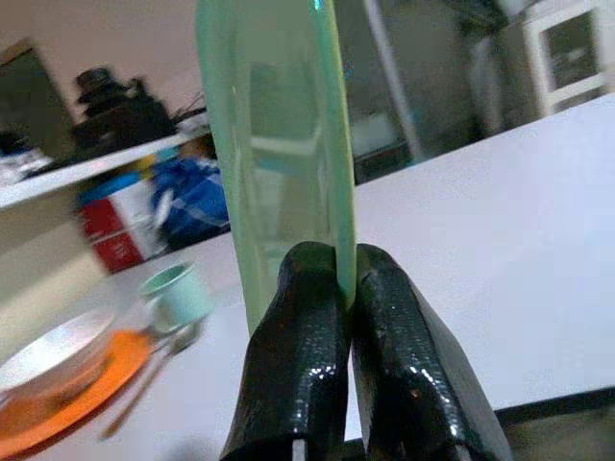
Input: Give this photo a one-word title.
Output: Tabletop
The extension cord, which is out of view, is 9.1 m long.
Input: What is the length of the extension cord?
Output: The extension cord is 9.1 m long.
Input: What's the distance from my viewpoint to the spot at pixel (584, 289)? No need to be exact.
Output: 32cm
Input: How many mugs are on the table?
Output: There is one mug on the table.
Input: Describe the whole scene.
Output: A gripper with dark, shiny fingers holds a translucent green object upright over a white table. On the left of the table are a pale green mug, a spoon, and a white bowl on an orange plate. Behind them are a shelf with dark items on it, a red and white container and something blue and crumpled.
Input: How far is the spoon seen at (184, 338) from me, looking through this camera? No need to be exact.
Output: 54cm
